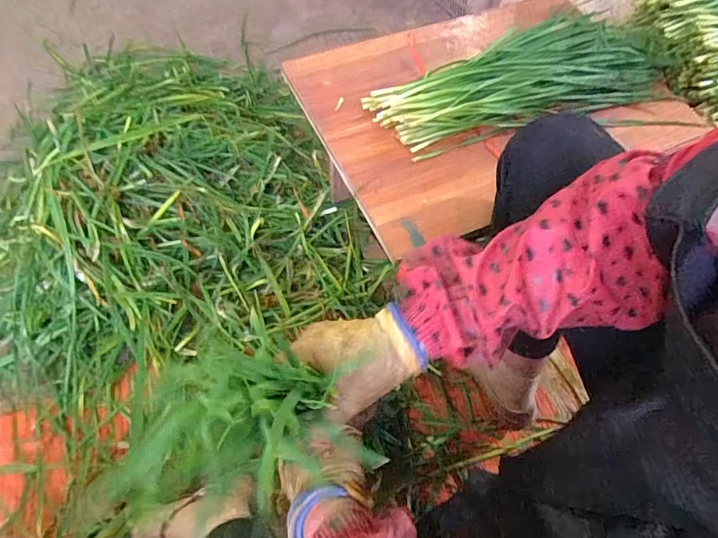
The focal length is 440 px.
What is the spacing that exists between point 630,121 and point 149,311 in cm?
78.2

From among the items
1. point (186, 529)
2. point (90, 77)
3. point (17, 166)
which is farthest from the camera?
point (90, 77)

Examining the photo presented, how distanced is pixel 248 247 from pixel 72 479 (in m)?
0.413

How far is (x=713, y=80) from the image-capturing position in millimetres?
616

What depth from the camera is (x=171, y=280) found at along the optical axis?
0.711 metres

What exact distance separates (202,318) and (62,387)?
0.739 ft

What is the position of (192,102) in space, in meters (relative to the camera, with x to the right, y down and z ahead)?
(-0.309, -0.311, 0.812)

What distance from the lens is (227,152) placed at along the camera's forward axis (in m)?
0.771

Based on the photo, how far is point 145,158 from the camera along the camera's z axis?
71.1 centimetres

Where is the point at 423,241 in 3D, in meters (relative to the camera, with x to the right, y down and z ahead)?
(0.078, -0.033, 0.524)

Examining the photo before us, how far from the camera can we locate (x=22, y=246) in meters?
0.730

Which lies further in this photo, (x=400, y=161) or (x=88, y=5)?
(x=88, y=5)

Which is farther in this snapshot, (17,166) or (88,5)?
(88,5)

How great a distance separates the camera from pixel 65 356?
0.688m

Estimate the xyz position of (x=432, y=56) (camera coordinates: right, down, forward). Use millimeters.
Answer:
(113, -328, 665)

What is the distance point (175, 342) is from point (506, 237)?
1.827ft

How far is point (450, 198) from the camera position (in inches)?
21.62

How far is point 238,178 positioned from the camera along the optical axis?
2.537ft

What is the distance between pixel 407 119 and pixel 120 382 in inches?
22.88

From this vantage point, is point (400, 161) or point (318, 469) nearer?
point (318, 469)

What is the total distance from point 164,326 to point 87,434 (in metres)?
0.183

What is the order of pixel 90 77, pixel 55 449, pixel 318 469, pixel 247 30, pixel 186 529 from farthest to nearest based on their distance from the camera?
1. pixel 247 30
2. pixel 90 77
3. pixel 55 449
4. pixel 186 529
5. pixel 318 469

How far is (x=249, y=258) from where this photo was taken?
0.768m
